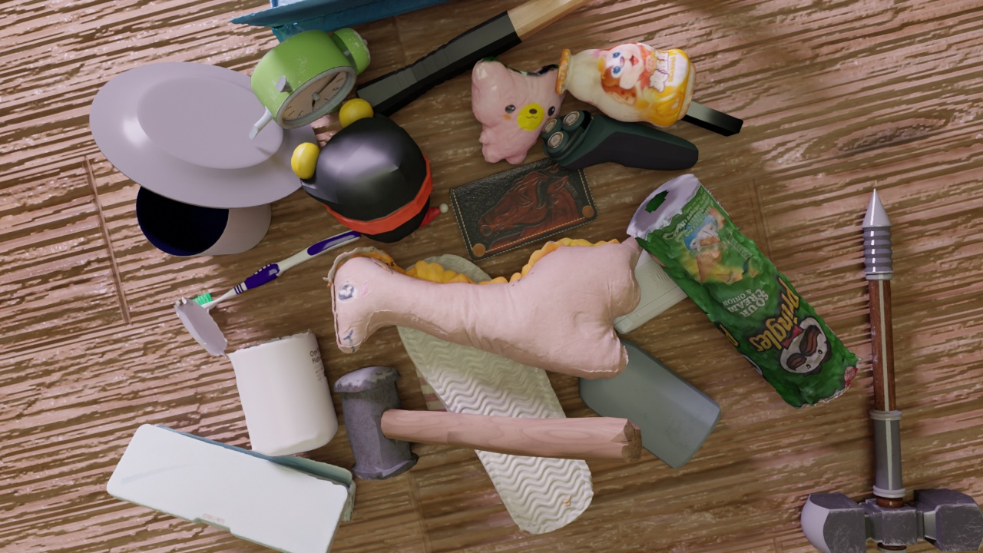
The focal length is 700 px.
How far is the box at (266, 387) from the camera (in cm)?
63.1
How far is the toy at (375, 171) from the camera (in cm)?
60.8
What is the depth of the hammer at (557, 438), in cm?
54.6
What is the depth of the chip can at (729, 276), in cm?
59.2
